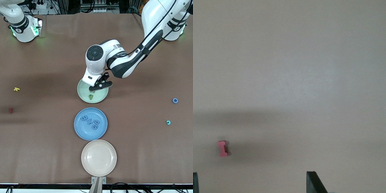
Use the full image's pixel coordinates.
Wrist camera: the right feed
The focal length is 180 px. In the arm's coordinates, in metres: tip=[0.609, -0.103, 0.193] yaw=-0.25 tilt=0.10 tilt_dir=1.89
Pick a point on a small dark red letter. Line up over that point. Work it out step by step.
Small dark red letter: at (223, 148)
Spot straight below the gripper: (264, 133)
Offset right in the image ≈ -0.082 m
Offset up in the image ≈ -0.028 m
Image right, in the arm's axes = (cos(yaw), sin(yaw)) = (cos(-0.25), sin(-0.25)) = (0.969, -0.247)
Image up, in the arm's axes = (-sin(yaw), cos(yaw)) = (0.247, 0.969)
Move = offset right * image right + offset up * image up = -0.082 * (0.969, -0.247) + (-0.028) * (0.247, 0.969) = (-0.086, -0.007) m
Target = tip + move = (0.609, -0.103) + (-0.086, -0.007) = (0.523, -0.110) m
Length of the move = sqrt((-0.086)^2 + (-0.007)^2) = 0.086 m
Lined up before moving (within 0.02 m)? 0.086 >= 0.02, so no
